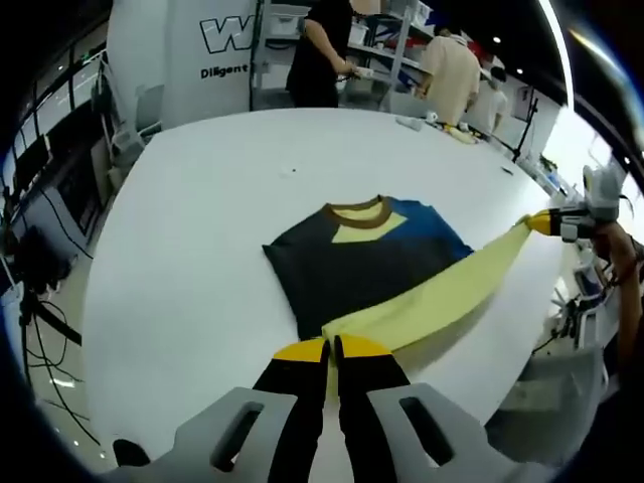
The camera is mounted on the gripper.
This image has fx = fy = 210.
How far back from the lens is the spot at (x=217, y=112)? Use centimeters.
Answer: The camera is 183.8 cm from the spot at (x=217, y=112).
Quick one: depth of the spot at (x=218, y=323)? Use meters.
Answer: Looks like 0.223 m.
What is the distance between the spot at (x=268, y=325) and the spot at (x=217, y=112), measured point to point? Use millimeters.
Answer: 2510 mm or so.
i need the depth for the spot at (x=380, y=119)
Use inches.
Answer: Approximately 36.8 in.
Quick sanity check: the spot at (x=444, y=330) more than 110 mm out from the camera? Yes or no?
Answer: yes
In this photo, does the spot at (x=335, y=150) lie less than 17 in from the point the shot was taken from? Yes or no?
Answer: no
